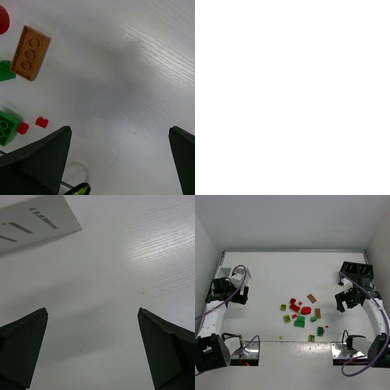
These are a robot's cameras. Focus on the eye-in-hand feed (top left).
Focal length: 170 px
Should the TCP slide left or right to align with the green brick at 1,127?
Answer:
Looks like left.
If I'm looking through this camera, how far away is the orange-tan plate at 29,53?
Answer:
It's roughly 22.4 cm from the lens.
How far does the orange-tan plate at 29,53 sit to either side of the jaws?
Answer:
11.9 cm to the left, more or less.
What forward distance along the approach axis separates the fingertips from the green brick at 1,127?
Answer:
Looks like 5.7 cm.
